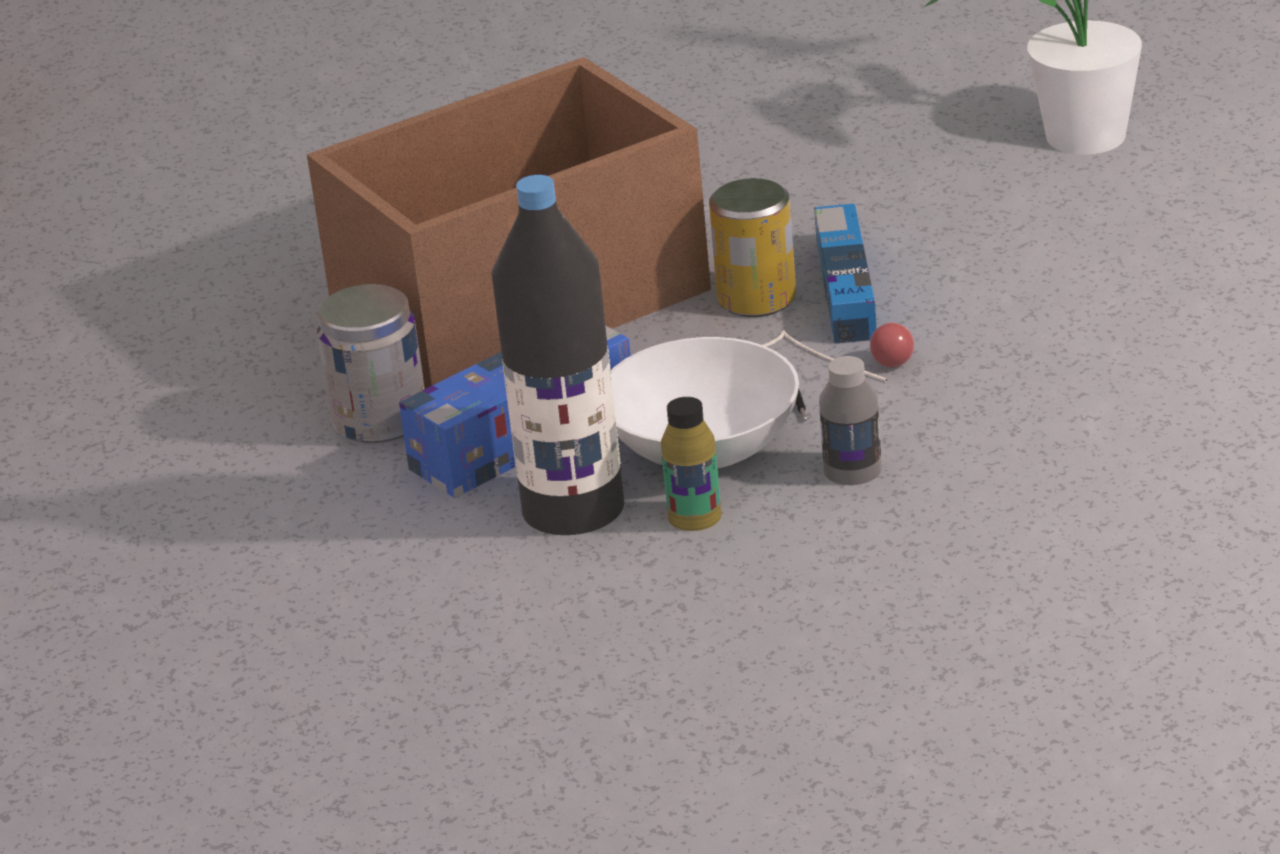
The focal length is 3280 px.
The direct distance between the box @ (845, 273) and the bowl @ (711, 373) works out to 0.2 meters.
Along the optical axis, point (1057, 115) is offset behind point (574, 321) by 0.6 meters.
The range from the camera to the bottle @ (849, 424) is 2.8 meters.
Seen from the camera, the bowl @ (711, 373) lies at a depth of 2.9 meters.
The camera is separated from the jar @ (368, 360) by 2.9 meters.
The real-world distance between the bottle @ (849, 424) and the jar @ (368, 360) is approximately 0.4 meters.
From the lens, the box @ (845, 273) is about 3.0 meters away.
